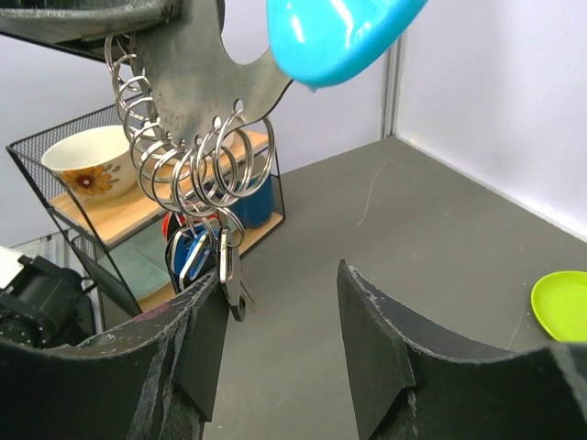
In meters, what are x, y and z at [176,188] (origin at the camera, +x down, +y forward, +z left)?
(-0.010, 0.108, 0.035)

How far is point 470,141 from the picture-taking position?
73.2 cm

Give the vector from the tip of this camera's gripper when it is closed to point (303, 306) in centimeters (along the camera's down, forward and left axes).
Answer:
(9.9, 36.3, -1.7)

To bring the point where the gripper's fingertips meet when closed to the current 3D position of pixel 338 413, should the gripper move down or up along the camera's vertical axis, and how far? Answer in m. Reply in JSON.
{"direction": "down", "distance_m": 0.191}

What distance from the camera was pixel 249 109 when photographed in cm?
8.3

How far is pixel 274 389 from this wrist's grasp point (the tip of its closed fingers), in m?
0.325

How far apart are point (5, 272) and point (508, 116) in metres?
0.778

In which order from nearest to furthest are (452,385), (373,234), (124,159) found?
(452,385) < (124,159) < (373,234)

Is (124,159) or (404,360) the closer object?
(404,360)

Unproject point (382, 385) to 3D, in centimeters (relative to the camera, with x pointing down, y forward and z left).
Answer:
(3.6, 7.8, -2.0)

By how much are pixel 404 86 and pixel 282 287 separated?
1.935 ft

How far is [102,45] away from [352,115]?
2.589 ft

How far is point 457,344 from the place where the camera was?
3.06 inches

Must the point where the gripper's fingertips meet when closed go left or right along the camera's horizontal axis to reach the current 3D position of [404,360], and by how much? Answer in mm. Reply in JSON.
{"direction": "right", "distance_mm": 24}

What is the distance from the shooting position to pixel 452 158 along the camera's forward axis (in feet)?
2.577

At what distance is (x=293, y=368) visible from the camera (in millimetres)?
439

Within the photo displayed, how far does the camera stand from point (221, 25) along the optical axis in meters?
0.094

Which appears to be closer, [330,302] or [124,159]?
[124,159]

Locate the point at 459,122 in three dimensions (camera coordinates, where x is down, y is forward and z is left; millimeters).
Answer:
(-208, 739, -345)

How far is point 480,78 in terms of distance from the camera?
2.186 feet

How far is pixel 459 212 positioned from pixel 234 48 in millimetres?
511

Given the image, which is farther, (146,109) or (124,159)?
(124,159)

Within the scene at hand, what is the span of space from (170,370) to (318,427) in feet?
1.206

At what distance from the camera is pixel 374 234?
619mm

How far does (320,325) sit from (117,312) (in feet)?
0.990

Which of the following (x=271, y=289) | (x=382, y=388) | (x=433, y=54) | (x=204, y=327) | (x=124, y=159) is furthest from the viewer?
(x=433, y=54)

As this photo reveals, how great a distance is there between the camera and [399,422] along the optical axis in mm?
67
